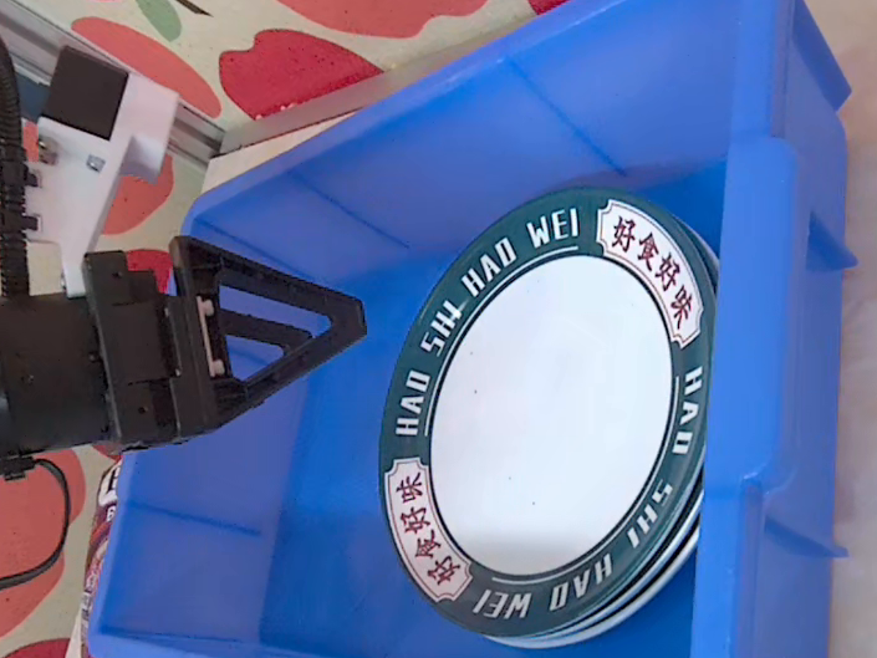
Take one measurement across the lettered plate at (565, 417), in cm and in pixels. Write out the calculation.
True span ≈ 18.5 cm
Edge pixels: (528, 649), (562, 191)
Span in pixels = √((562 − 528)² + (649 − 191)²) = 459 px
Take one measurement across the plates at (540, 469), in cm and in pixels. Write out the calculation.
True span ≈ 18.5 cm
Edge pixels: (528, 648), (561, 191)
Span in pixels = √((561 − 528)² + (648 − 191)²) = 458 px
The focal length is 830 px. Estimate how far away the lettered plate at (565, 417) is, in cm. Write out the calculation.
Distance from the camera = focal length × true span ÷ span in pixels = 830 × 18.5 ÷ 459 = 33.5 cm
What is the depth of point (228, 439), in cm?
49.0
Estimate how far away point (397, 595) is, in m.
0.422
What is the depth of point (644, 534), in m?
0.296
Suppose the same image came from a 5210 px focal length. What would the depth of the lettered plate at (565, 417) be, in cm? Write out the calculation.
Distance from the camera = focal length × true span ÷ span in pixels = 5210 × 18.5 ÷ 459 = 210.0 cm
